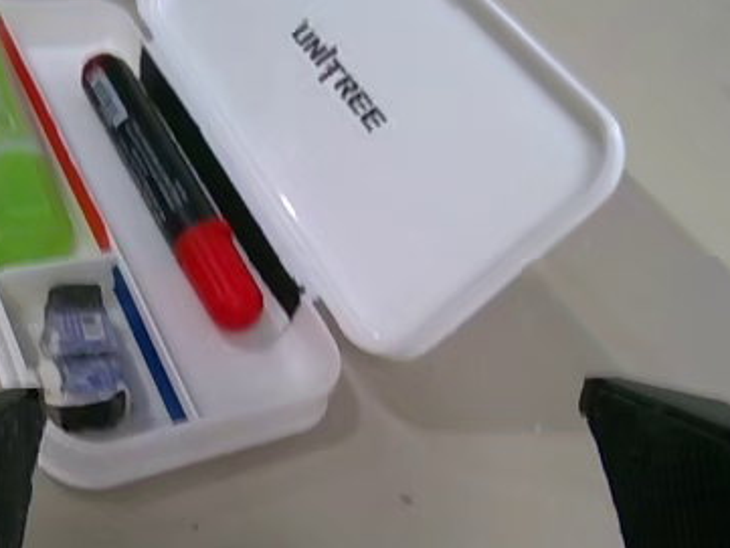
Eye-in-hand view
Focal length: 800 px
Prompt: Estimate depth: the surface at [178, 57]. [centimeters]
Response: 30.3

Prompt: What's the camera's distance to the red marker located at [156, 189]? [centimeters]
Response: 25.5

Prompt: the depth at the surface at [174, 261]? [centimeters]
Response: 25.8

Prompt: Distance of the red marker located at [156, 189] relative to the surface at [280, 55]? [centimeters]
Response: 6.2

Prompt: How far from the surface at [603, 185] is the surface at [178, 57]? [centimeters]
Response: 17.0

Prompt: i need the depth for the surface at [650, 352]
[centimeters]
Response: 29.3

Prompt: Range to the surface at [603, 185]? [centimeters]
Response: 20.9

